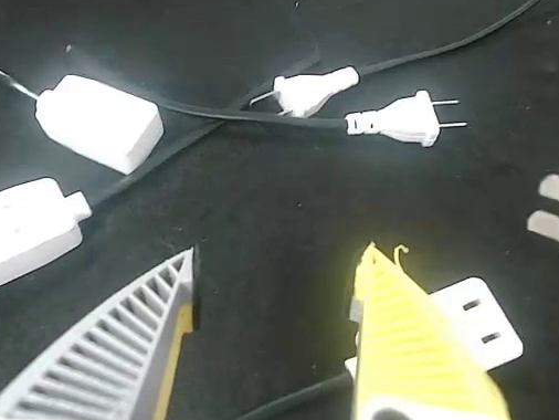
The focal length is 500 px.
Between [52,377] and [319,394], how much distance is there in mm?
117

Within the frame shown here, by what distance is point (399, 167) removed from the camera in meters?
0.224

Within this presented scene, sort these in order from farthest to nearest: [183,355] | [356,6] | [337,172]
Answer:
[356,6]
[337,172]
[183,355]

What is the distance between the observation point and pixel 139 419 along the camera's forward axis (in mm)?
79

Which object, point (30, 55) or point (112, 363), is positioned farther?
point (30, 55)

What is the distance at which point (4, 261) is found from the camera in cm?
17.7

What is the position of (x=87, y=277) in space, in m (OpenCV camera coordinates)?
(-0.075, 0.027, 0.194)

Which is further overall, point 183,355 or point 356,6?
point 356,6

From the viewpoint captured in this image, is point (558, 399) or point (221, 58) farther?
point (221, 58)

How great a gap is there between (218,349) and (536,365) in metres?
0.114

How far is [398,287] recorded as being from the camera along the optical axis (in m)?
0.108

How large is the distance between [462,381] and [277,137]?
0.519 feet

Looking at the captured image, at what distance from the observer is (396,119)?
0.223m

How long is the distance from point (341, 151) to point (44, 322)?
0.140m

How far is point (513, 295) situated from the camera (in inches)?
7.86

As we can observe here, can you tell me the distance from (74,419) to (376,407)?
0.044 metres

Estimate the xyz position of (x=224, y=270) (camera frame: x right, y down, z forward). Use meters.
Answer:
(-0.022, 0.024, 0.199)

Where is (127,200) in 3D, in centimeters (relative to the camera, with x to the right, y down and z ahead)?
(-6.5, -0.4, 21.0)

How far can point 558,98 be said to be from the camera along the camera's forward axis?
244 mm

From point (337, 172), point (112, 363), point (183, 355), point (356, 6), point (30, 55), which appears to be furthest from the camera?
point (356, 6)

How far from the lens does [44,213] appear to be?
0.610 ft

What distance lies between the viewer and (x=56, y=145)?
0.722ft

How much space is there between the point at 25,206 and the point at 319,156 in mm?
123
